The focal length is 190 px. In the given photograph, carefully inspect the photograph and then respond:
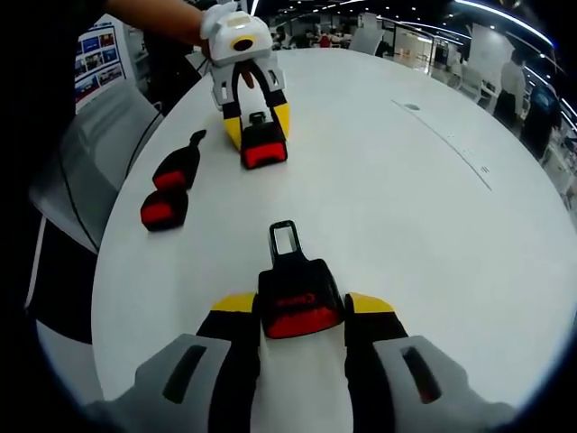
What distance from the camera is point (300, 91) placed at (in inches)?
15.30

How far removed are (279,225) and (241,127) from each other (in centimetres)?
15.5

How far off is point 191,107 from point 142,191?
0.354 metres

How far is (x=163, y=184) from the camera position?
0.610ft

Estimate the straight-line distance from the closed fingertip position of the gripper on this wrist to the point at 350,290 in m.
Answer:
0.037

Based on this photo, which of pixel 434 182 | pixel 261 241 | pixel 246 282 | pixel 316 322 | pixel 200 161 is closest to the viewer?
pixel 316 322

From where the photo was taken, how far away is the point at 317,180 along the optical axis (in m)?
0.196

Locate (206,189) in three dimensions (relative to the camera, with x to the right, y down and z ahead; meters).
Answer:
(-0.103, -0.027, 0.205)

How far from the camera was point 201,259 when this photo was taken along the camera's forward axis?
151 millimetres

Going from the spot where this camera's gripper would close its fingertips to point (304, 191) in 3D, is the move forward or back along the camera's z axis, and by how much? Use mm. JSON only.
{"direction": "forward", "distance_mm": 63}

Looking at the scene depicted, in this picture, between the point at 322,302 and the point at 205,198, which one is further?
the point at 205,198

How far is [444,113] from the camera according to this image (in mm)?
327

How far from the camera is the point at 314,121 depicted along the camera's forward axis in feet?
0.923

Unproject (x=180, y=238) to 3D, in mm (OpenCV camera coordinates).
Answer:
(-114, 26, 166)

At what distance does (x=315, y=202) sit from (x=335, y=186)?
0.030m

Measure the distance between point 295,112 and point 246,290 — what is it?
0.299 meters

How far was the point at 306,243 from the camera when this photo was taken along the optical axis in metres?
0.154

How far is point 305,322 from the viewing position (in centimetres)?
9.7

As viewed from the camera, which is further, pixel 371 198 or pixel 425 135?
pixel 425 135

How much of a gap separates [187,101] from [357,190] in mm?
660

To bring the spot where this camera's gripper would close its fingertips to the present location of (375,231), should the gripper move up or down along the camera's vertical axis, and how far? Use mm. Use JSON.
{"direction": "up", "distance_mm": 46}

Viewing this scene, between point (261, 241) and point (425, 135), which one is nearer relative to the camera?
point (261, 241)

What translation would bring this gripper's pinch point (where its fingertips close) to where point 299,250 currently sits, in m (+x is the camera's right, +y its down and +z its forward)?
(0.000, -0.034, 0.016)

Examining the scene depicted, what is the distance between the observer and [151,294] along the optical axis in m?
0.130

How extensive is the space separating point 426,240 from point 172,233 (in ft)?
0.820

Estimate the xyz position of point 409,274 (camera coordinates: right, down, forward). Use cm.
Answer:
(9.2, 4.9, 12.7)

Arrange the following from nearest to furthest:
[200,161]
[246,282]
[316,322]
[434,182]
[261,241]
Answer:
[316,322] → [246,282] → [261,241] → [434,182] → [200,161]
